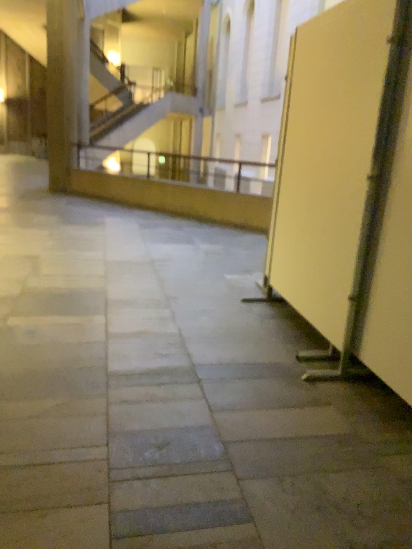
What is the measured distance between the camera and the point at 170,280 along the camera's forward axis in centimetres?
395

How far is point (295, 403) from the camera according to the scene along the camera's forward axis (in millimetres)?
2225

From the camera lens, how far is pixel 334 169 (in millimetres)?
2583

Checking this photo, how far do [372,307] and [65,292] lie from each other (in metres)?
2.20

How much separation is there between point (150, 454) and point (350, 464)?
76 centimetres

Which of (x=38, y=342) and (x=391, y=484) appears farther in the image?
(x=38, y=342)

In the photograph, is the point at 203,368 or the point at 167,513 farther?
the point at 203,368

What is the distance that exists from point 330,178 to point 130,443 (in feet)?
5.72

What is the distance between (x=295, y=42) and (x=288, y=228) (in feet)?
4.10

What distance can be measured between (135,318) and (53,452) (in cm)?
140

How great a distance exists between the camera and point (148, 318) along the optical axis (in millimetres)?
3120

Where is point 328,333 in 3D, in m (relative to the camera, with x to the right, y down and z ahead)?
(0.69, 0.33, 2.65)

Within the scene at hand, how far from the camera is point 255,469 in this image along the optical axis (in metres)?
1.75

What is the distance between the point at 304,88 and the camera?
3.02 metres

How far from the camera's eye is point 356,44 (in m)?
2.35

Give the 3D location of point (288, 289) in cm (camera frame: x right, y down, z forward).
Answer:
(58, 11, 328)

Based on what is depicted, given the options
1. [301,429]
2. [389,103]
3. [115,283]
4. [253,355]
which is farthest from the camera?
[115,283]

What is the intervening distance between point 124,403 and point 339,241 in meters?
1.38

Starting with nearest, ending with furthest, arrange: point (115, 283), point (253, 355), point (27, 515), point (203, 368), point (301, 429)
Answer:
point (27, 515) → point (301, 429) → point (203, 368) → point (253, 355) → point (115, 283)

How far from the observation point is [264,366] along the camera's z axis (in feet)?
8.44

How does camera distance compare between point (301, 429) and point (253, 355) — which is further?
point (253, 355)

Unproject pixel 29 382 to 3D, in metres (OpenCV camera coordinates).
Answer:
(-0.84, 0.51, 2.24)

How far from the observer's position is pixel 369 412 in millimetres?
2189
